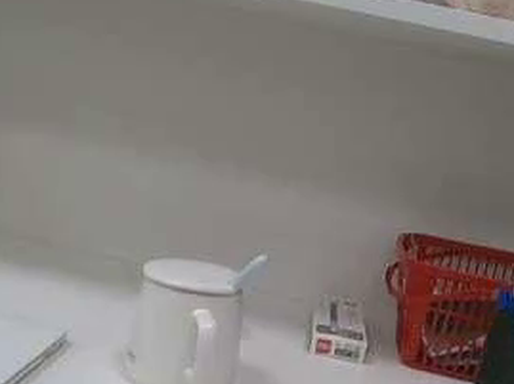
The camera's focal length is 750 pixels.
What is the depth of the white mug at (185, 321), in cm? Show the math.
Actual span ≈ 8.3 cm
Endpoints: (135, 311), (239, 333)
Span in pixels = √((239 − 135)² + (333 − 311)²) = 106 px
Distance = focal length × actual span ÷ span in pixels = 750 × 8.3 ÷ 106 = 58.7 cm
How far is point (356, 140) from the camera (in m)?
0.86
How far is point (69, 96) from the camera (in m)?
0.88
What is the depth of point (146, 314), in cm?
57.1
